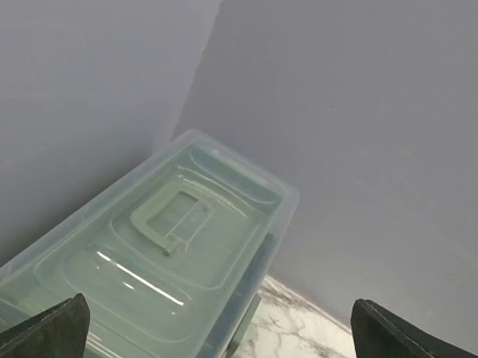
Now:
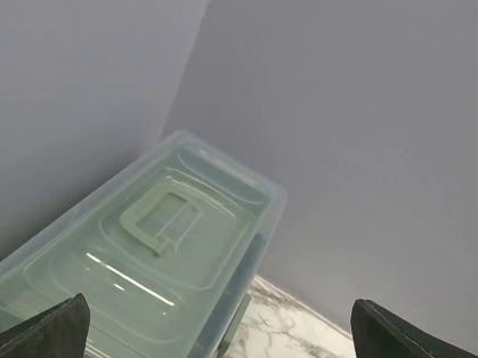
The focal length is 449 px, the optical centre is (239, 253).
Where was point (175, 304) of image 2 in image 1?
[184, 304]
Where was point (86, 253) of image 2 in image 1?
[96, 252]
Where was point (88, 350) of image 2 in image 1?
[97, 349]
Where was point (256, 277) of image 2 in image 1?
[266, 277]
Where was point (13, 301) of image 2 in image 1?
[23, 298]
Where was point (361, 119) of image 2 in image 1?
[374, 119]
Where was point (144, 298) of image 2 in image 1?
[153, 297]
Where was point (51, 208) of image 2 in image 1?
[63, 205]
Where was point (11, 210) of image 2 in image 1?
[24, 207]
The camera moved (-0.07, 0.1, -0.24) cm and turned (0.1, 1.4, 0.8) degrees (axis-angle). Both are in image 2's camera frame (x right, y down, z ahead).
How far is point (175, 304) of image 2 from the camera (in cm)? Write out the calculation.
In image 1: (184, 304)
Lens distortion: small
With the camera's turn undone = (184, 304) rotated by (-0.1, -1.4, -0.8) degrees = (174, 306)
Shift in y = 306 - 304 = 2 px, too small to triangulate
Depth ~ 41.0 cm
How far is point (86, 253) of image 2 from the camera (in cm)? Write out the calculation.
In image 1: (96, 252)
Lens distortion: small
With the camera's turn undone = (96, 252) rotated by (-0.1, -1.4, -0.8) degrees = (84, 255)
Shift in x = 84 - 86 = -2 px, too small to triangulate
Depth ~ 40.6 cm
